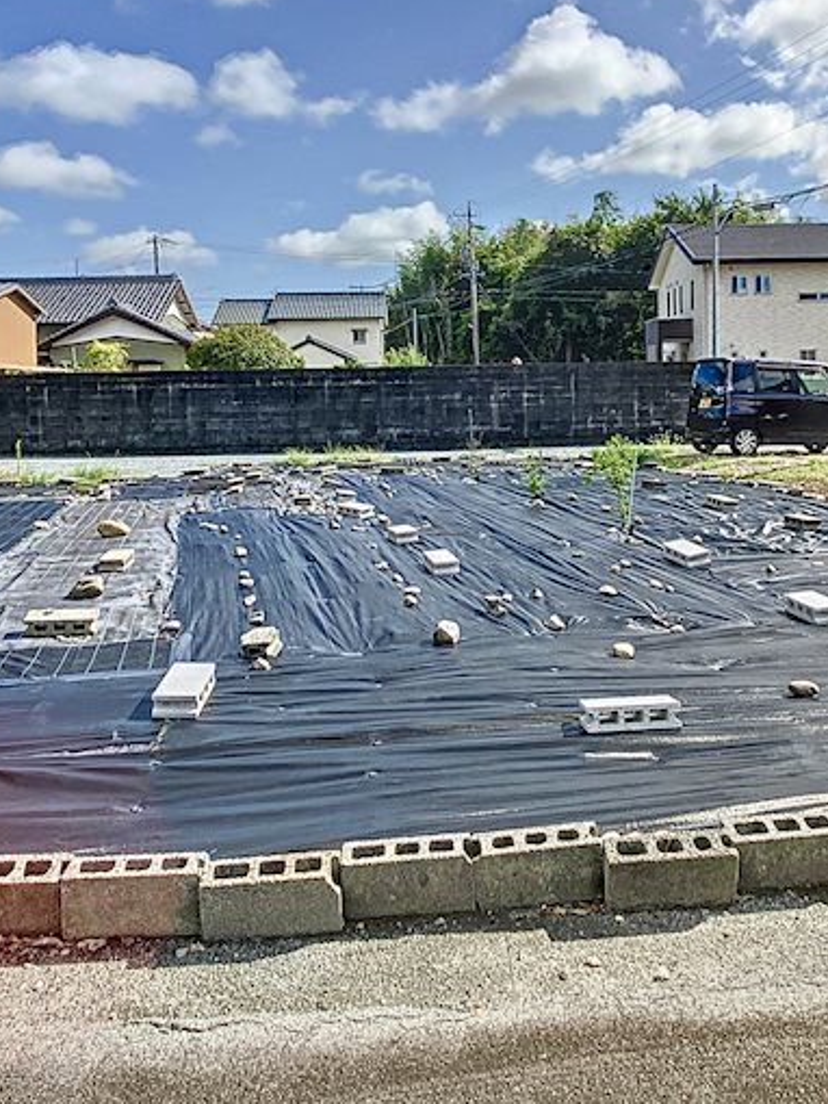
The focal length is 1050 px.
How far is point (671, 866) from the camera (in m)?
2.578
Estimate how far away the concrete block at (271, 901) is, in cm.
246.9
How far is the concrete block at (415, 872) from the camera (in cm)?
254.5
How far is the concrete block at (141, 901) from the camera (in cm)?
246.5
